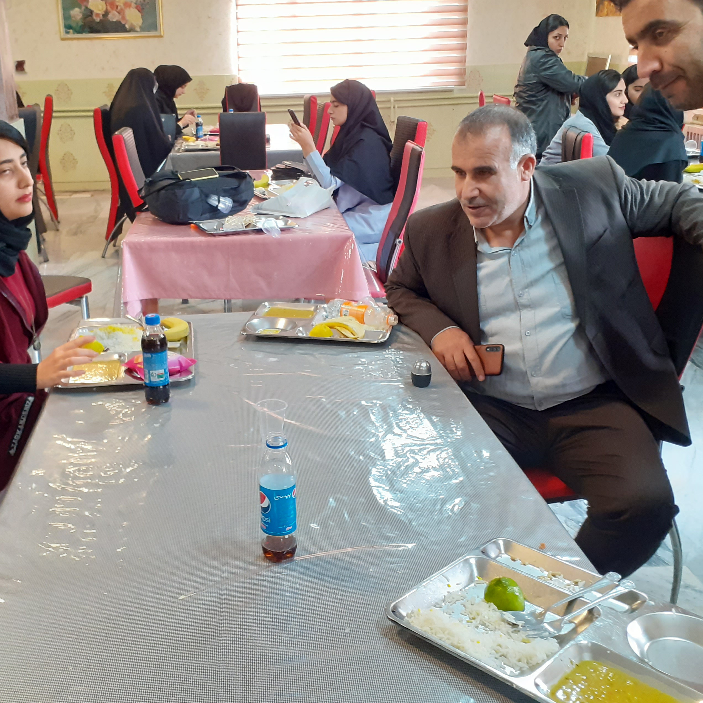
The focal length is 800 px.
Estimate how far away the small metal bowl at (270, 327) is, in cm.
199.1
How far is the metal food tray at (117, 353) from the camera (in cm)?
179.9
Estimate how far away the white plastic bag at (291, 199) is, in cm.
331.6
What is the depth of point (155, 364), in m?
1.581
